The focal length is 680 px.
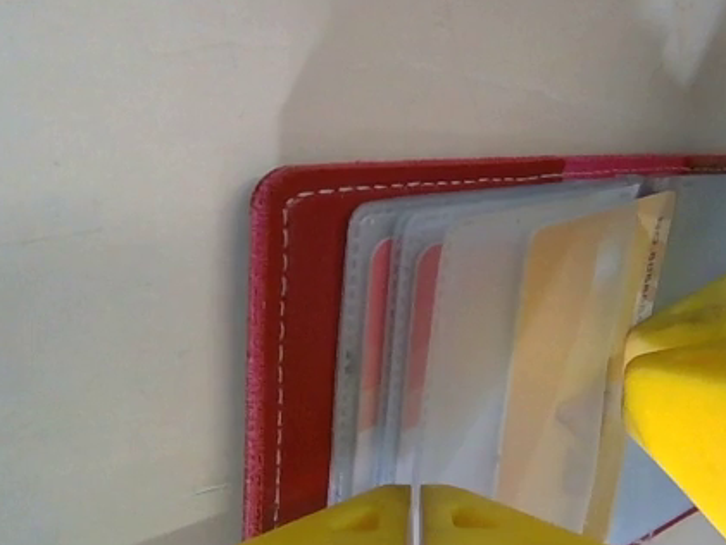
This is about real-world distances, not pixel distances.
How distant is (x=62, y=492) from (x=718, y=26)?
14.3 cm

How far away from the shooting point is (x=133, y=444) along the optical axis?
0.082 m

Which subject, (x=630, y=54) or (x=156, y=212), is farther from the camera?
(x=630, y=54)

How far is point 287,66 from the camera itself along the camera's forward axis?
79mm

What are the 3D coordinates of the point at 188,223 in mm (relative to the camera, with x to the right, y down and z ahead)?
(-20, -6, 78)

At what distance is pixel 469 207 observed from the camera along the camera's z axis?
0.322 feet

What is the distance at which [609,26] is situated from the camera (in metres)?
0.113

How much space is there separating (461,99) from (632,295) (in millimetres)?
57

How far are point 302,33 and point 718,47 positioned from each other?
10.2 centimetres

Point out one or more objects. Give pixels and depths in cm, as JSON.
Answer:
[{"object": "cards", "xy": [559, 356], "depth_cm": 11.9}]

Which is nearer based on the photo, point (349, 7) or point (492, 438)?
point (349, 7)

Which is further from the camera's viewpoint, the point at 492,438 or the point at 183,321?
the point at 492,438

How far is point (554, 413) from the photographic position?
124mm

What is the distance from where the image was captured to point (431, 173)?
0.094 metres

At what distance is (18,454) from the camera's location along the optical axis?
0.074 metres

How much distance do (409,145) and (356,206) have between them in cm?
1.5

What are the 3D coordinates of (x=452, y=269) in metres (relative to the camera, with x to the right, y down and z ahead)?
(0.013, 0.000, 0.098)

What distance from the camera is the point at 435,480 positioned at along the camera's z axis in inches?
4.31
